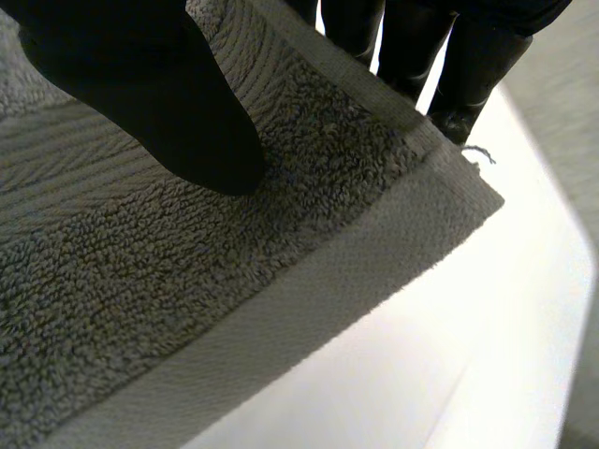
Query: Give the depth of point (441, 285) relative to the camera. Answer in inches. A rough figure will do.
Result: 12 in.
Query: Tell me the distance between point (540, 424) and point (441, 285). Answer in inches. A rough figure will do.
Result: 7 in.
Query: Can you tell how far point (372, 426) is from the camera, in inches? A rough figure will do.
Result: 9 in.
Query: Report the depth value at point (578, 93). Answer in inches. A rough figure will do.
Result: 20 in.
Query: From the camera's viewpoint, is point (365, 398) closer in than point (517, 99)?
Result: Yes.
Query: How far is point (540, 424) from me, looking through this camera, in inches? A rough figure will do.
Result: 13 in.
